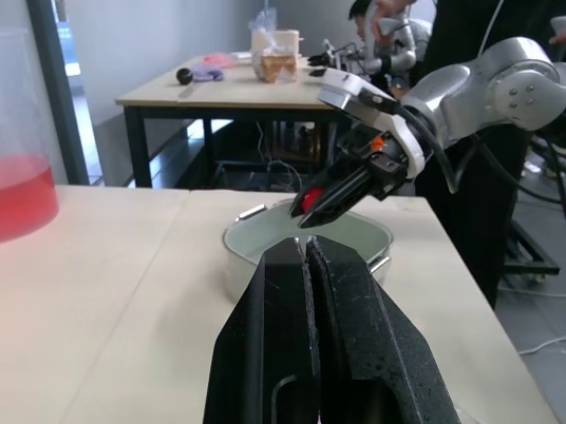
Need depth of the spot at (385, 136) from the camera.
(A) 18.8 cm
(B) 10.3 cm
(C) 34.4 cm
(C)

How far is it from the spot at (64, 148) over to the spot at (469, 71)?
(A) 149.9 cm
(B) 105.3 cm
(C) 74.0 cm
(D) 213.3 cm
(B)

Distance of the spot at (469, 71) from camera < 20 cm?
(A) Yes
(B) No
(B)

